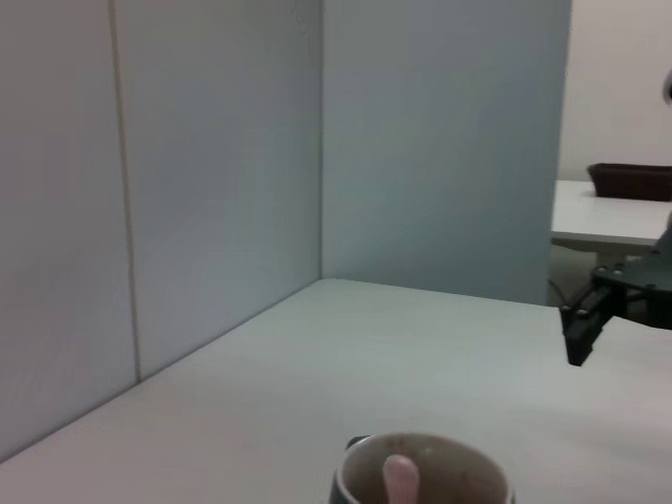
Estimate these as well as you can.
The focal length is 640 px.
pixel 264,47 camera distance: 73 centimeters
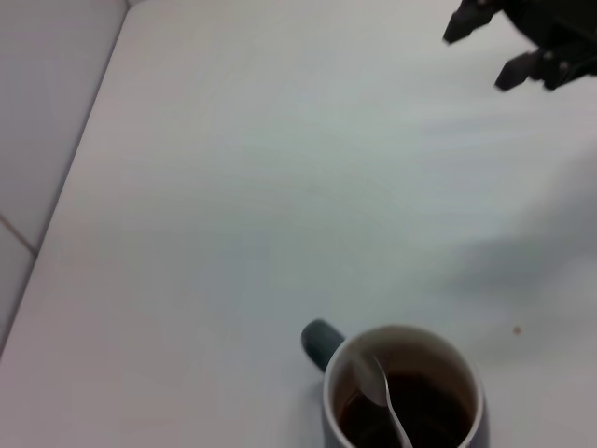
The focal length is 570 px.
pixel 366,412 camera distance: 34 centimeters
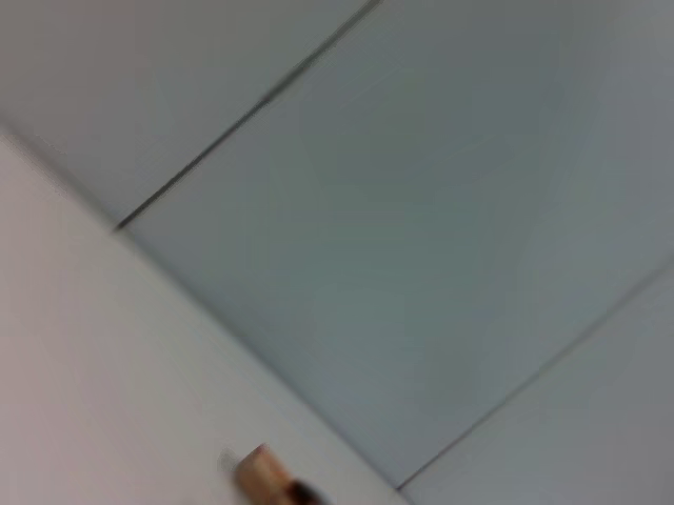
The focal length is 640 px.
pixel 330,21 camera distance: 65 centimeters
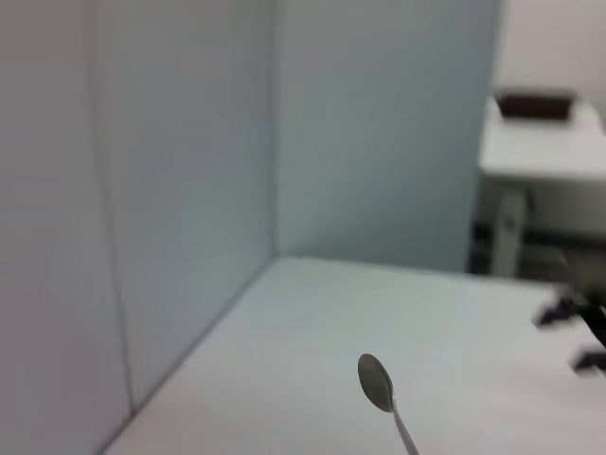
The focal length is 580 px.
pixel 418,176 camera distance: 94 centimeters
